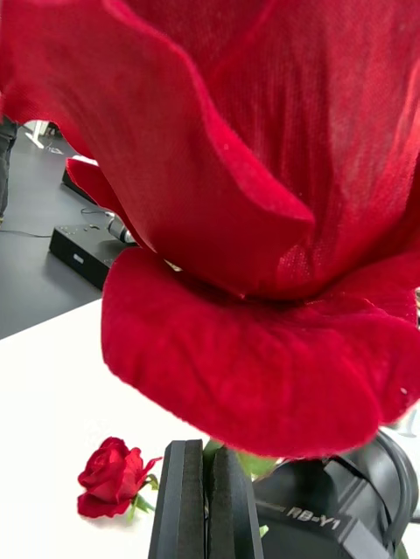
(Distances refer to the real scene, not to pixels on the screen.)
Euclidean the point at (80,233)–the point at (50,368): 2.054 m.
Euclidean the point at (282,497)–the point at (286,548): 0.030 m.
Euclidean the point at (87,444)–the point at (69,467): 0.039 m.
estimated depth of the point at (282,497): 0.210 m.
